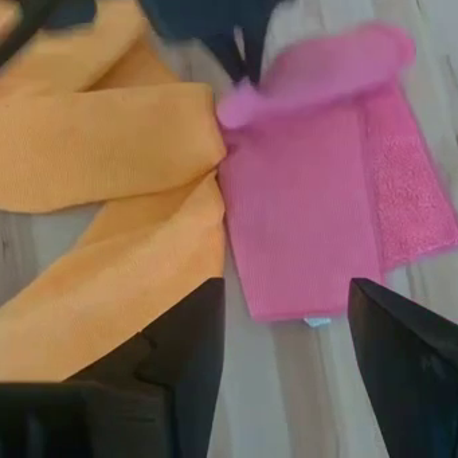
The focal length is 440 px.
Would shifting the gripper slightly rightward, as seen by the camera, bring it nearer to the white tag at (314, 321)? -> Yes
From the camera's own point of view, is the pink towel at (341, 211) toward its left or right? -> Right
From the camera's view, which way would the white tag at (314, 321) have to be slid to move it toward the gripper, right or left? -> Left
